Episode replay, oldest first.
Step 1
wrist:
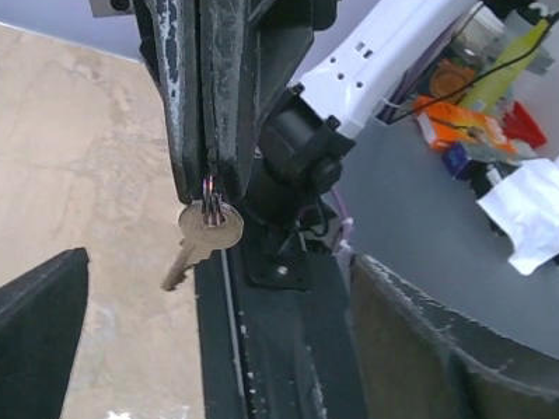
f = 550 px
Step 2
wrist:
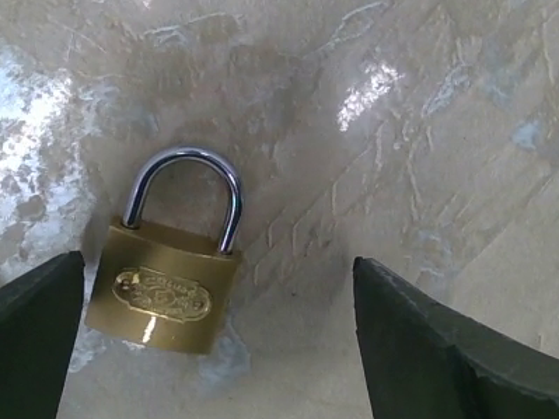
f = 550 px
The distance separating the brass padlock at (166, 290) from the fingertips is 1.5 cm.
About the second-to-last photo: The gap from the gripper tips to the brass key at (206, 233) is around 3.2 cm.
